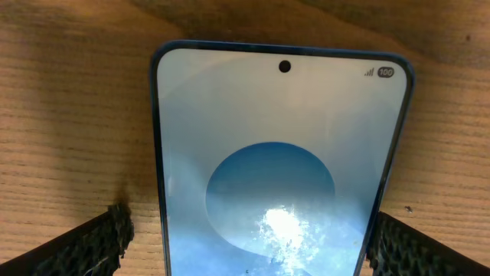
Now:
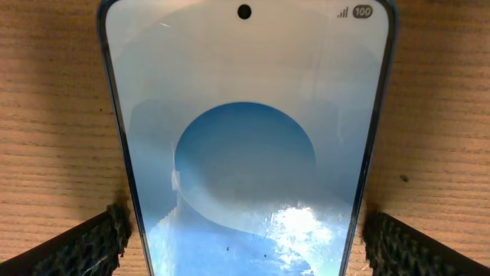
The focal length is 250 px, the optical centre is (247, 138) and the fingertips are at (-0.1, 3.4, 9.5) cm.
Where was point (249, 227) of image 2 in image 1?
[269, 251]
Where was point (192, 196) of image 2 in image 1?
[218, 221]
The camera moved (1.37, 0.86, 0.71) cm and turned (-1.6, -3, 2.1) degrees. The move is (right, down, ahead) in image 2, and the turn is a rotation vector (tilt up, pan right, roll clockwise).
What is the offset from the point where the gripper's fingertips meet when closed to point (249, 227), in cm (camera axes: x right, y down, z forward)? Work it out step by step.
Same point in image 1: (269, 251)
Lens distortion: small
Without the rotation = (269, 251) rotated by (1.6, 3, -2.1) degrees = (286, 242)
Parallax in x = 286 − 249 = 37 px
Pixels from centre = 286 − 247 = 39 px
Depth = (focal length × move right − pixels from centre × move ahead) ÷ parallax = (250 × 1.37 − 39 × 0.71) ÷ 37 = (342.5 − 27.69) ÷ 37 = 314.81 ÷ 37 = 8.5 cm
Right of the camera = (x − centre x) × depth ÷ focal length = (249 − 247) × 8.5 ÷ 250 = 0.1 cm
Down from the camera = (y − centre y) × depth ÷ focal length = (227 − 138) × 8.5 ÷ 250 = 3.0 cm
From the fingertips = (right, down, depth) − fingertips = (0.1, 3.0, 8.5) − (-0.1, 3.4, 9.5) = (0.2, -0.4, -1.0) cm
If I closed now, would that point be between the fingertips? yes
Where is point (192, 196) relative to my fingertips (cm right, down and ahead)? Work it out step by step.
Same point in image 1: (218, 221)
Lens distortion: small
Without the rotation = (218, 221) rotated by (1.6, 3, -2.1) degrees = (234, 214)
Parallax in x = 234 − 192 = 42 px
Pixels from centre = 234 − 247 = -13 px
Depth = (focal length × move right − pixels from centre × move ahead) ÷ parallax = (250 × 1.37 − (-13) × 0.71) ÷ 42 = (342.5 − (-9.23)) ÷ 42 = 351.73 ÷ 42 = 8.4 cm
Right of the camera = (x − centre x) × depth ÷ focal length = (192 − 247) × 8.4 ÷ 250 = -1.8 cm
Down from the camera = (y − centre y) × depth ÷ focal length = (196 − 138) × 8.4 ÷ 250 = 1.9 cm
From the fingertips = (right, down, depth) − fingertips = (-1.8, 1.9, 8.4) − (-0.1, 3.4, 9.5) = (-1.7, -1.5, -1.1) cm
If I closed now, would that point be between the fingertips? maybe
